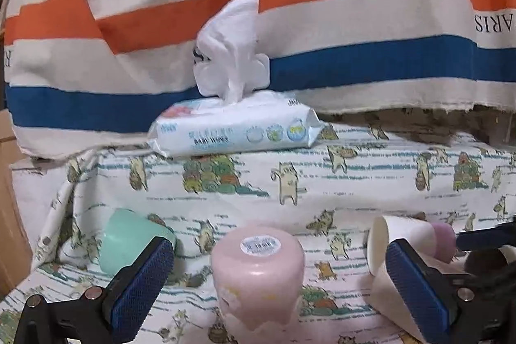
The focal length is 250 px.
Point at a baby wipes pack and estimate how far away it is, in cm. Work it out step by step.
Pixel: (269, 119)
Edge pixels: (233, 103), (237, 152)
Size in pixels = √((237 − 233)² + (152 − 103)²) = 49 px
True size ≈ 6.0 cm
Distance = focal length × true size ÷ size in pixels = 250 × 6.0 ÷ 49 = 30.6 cm
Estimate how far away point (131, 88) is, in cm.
30.9
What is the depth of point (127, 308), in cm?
6.4
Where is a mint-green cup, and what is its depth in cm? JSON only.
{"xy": [127, 232], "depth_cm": 25.8}
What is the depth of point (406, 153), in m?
0.319
